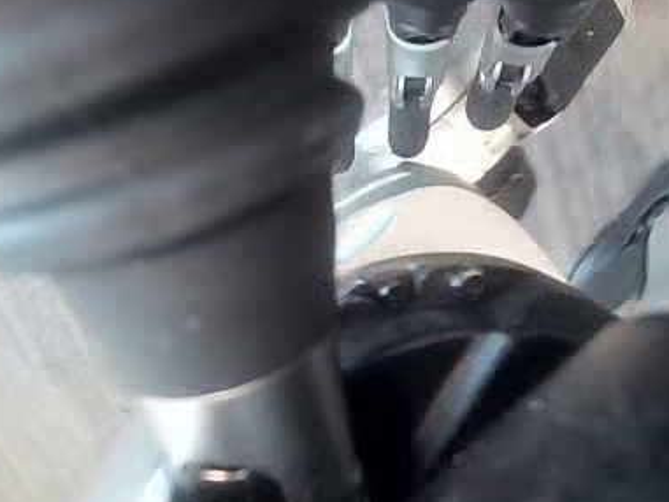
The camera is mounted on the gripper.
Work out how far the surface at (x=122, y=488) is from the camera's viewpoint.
7.5 cm
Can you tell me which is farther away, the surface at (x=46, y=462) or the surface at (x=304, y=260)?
the surface at (x=46, y=462)
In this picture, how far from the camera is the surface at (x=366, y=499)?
7.2 cm
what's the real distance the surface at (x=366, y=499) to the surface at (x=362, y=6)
6.5 cm
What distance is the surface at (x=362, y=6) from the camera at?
6.7 cm
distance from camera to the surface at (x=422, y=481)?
7.3 cm
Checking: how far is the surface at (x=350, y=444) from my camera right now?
7.3 cm
